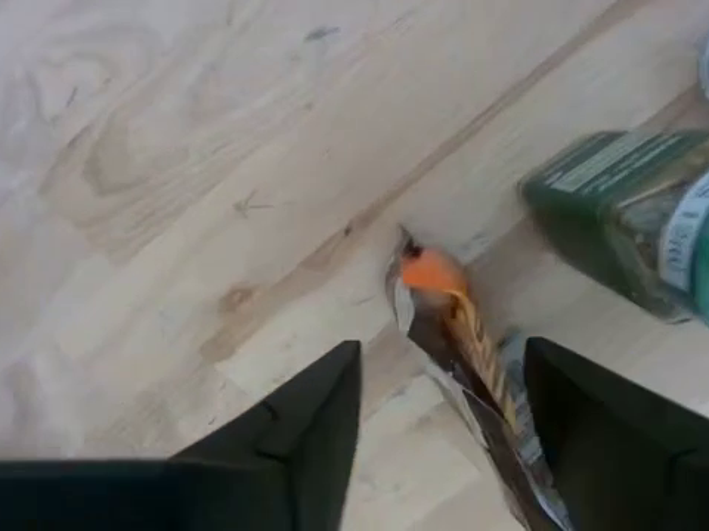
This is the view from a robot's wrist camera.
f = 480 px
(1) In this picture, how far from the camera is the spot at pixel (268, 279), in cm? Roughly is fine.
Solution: 21
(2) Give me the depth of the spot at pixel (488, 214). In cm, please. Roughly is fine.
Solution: 20
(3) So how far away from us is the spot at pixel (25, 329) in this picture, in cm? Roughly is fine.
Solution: 21
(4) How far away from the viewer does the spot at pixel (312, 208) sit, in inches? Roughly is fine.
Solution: 8
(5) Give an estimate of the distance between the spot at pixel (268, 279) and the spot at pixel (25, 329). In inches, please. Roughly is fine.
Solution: 4
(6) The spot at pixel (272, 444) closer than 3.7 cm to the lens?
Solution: No.
